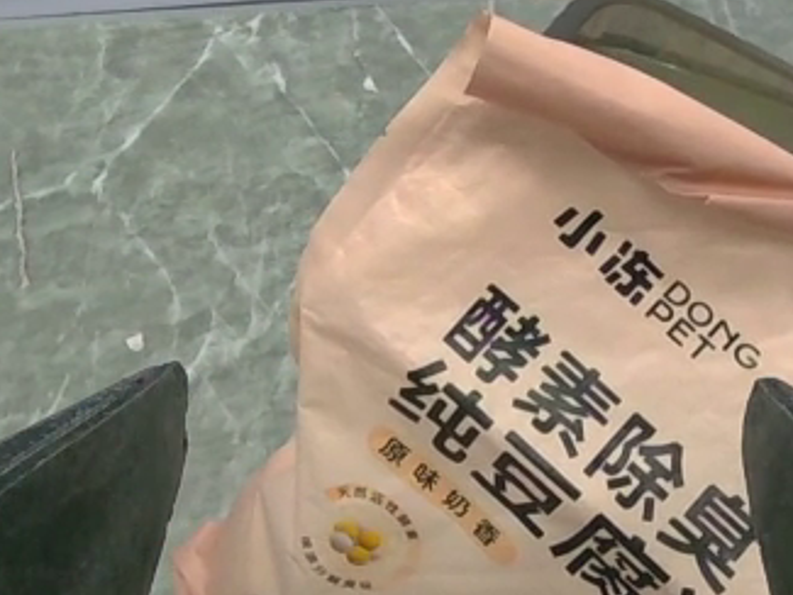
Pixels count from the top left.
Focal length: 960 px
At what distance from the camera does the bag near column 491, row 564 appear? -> 279 millimeters from the camera.
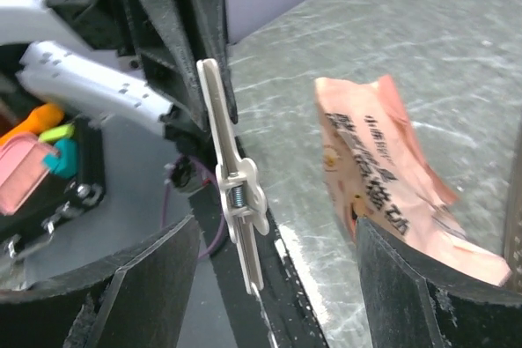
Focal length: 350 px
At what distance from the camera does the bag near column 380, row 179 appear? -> 323 millimeters from the camera.
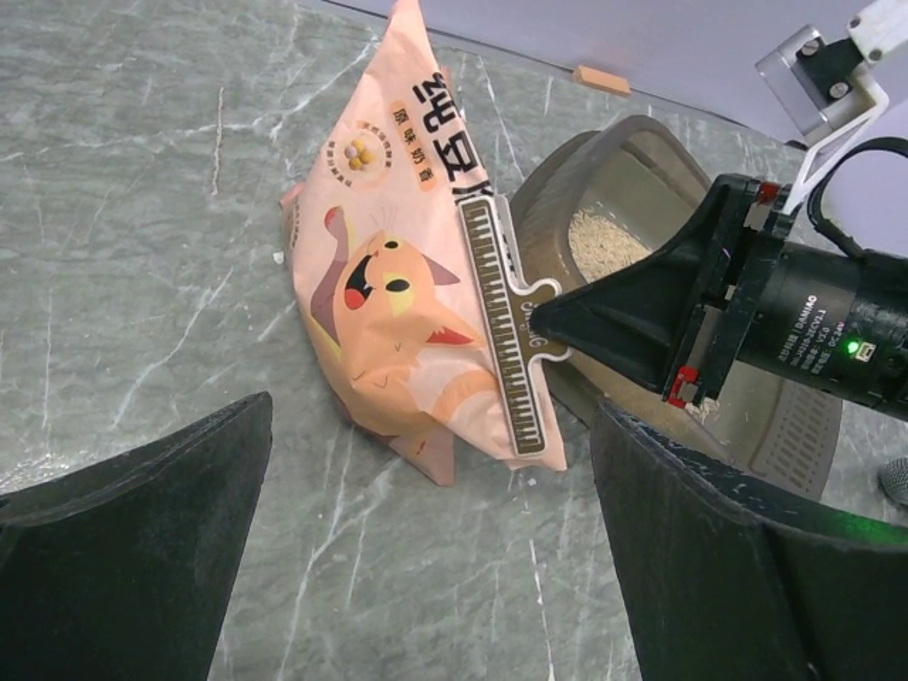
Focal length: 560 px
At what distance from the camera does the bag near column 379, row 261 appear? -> 323 millimeters from the camera.
